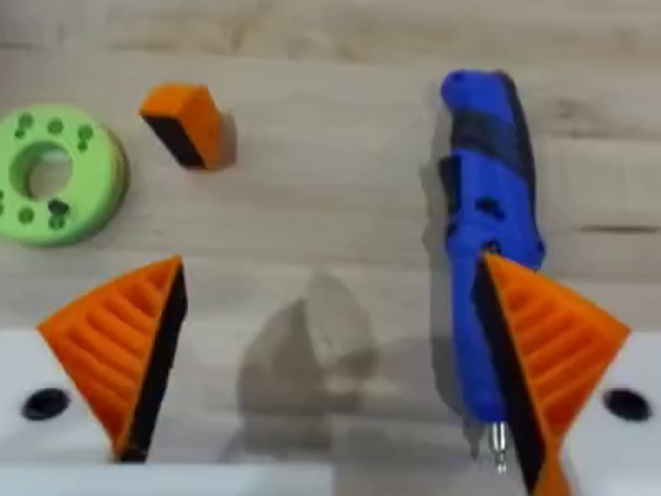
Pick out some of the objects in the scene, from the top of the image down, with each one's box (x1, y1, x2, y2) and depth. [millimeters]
blue electric screwdriver: [440, 70, 544, 473]; 335 mm
orange and black block: [140, 83, 225, 170]; 312 mm

